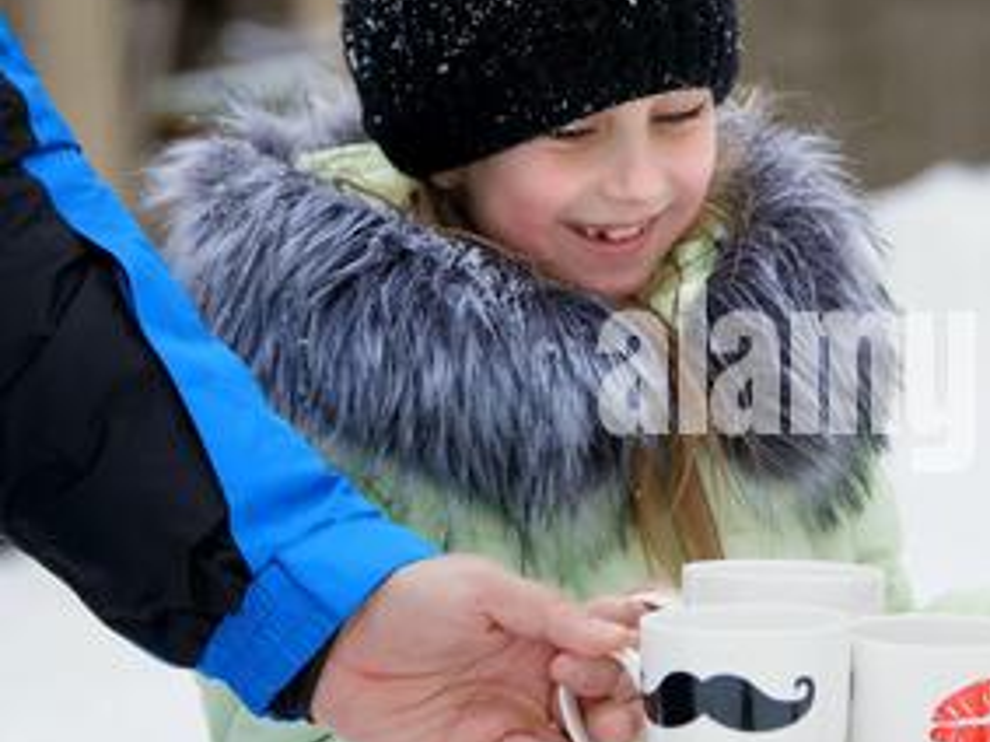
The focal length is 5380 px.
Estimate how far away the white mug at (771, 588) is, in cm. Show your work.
Edges: (681, 578), (887, 590)
True size ≈ 8.8 cm
Apparent size = √((887 - 681)² + (590 - 578)²) = 206 px
Distance from the camera = focal length × true size / apparent size = 5380 × 8.8 / 206 = 229.8 cm
